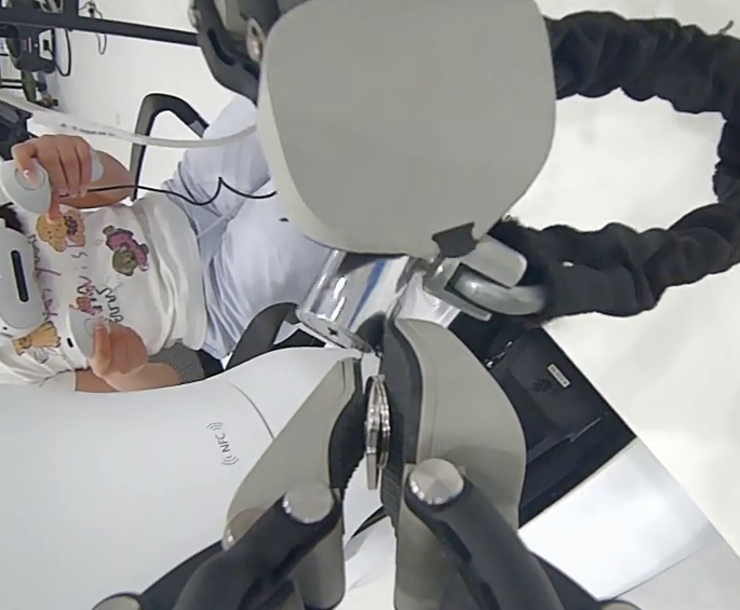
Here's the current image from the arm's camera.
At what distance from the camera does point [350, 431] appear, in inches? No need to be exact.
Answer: around 4 in
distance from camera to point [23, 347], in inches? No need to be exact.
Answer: around 30 in
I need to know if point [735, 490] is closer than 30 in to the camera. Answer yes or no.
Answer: yes
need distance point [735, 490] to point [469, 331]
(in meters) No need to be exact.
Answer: around 0.52 m
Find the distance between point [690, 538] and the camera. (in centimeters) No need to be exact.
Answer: around 61 cm
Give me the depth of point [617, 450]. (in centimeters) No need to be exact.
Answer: around 64 cm
